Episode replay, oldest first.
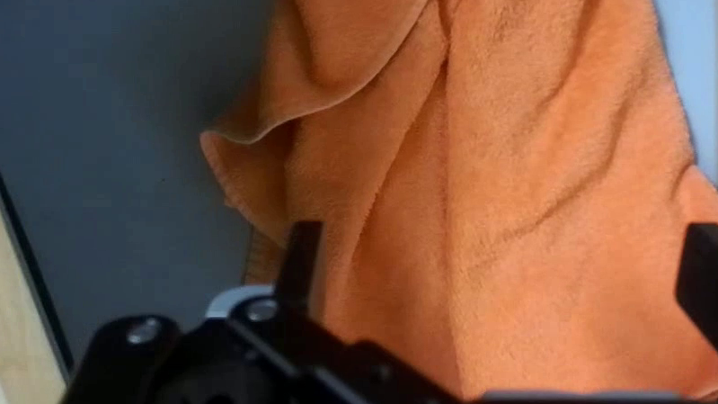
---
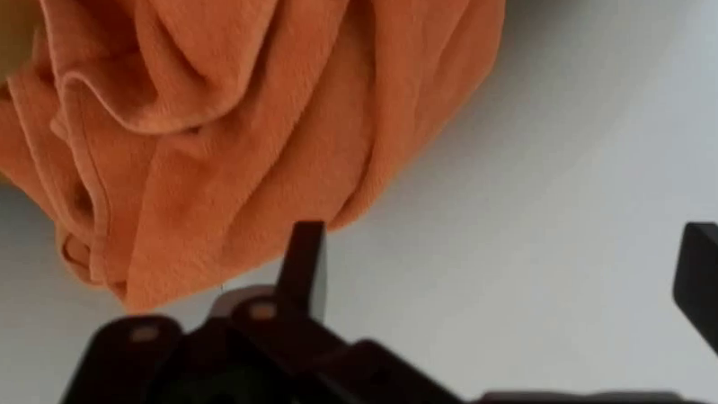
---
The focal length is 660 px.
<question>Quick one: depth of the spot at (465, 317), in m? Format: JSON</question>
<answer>{"result_m": 0.501}</answer>
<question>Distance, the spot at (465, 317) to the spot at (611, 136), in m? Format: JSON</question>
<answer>{"result_m": 0.173}</answer>
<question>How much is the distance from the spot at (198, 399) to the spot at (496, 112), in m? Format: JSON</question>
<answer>{"result_m": 0.427}</answer>
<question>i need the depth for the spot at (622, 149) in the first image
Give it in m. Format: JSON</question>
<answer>{"result_m": 0.339}</answer>
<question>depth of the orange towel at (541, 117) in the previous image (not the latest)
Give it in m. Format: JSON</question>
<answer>{"result_m": 0.334}</answer>
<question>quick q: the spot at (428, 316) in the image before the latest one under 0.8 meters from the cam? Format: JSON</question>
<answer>{"result": true}</answer>
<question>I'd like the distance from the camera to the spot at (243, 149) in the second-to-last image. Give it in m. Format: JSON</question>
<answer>{"result_m": 0.373}</answer>
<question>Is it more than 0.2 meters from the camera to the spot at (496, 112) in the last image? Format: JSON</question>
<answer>{"result": true}</answer>
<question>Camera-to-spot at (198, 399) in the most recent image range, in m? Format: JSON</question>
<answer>{"result_m": 0.114}</answer>
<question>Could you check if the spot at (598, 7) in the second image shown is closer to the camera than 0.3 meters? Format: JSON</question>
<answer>{"result": false}</answer>
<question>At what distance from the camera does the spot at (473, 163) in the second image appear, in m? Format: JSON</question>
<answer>{"result_m": 0.508}</answer>
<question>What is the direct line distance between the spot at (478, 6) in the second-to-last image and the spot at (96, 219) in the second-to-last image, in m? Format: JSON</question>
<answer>{"result_m": 0.275}</answer>
